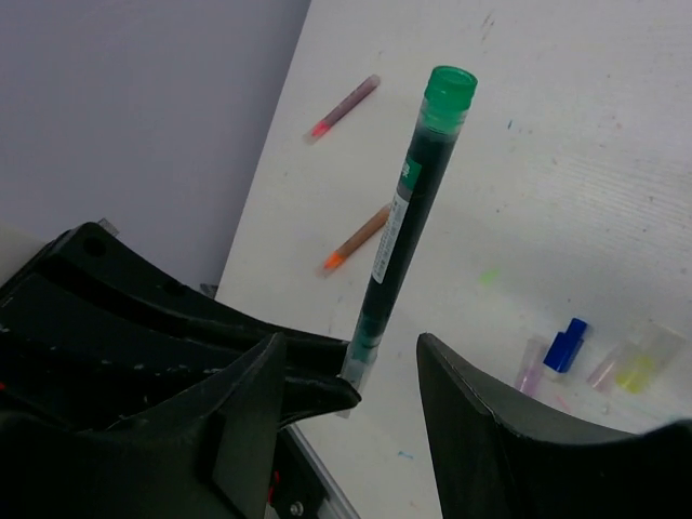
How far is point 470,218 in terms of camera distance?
0.33 metres

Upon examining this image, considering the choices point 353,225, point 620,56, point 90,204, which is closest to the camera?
point 620,56

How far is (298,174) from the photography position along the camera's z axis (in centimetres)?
51.4

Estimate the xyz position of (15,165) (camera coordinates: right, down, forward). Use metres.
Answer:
(-0.382, -0.113, 0.474)

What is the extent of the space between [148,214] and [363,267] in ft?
1.13

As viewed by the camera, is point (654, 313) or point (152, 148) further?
point (152, 148)

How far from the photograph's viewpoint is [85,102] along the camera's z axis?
0.48m

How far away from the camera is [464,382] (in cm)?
9.8

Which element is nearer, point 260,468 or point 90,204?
point 260,468

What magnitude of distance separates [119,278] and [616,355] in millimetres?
256

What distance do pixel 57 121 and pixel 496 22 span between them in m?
0.47

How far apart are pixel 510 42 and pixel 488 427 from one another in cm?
32.6

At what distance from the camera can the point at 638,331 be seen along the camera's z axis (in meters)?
0.23

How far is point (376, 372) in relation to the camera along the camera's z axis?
14.97 inches

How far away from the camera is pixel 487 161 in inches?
12.60

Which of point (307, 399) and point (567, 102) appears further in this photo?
point (567, 102)

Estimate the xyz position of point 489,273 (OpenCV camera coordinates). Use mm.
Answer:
(98, 5, 308)

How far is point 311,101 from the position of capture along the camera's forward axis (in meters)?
0.51

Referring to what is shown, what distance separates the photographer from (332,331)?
433mm

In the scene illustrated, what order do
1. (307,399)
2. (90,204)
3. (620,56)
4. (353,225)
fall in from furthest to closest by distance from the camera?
1. (90,204)
2. (353,225)
3. (620,56)
4. (307,399)

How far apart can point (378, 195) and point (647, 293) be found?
9.26 inches

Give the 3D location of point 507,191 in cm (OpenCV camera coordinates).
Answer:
(11.0, -5.3, 30.5)

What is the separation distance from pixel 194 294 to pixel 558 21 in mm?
298
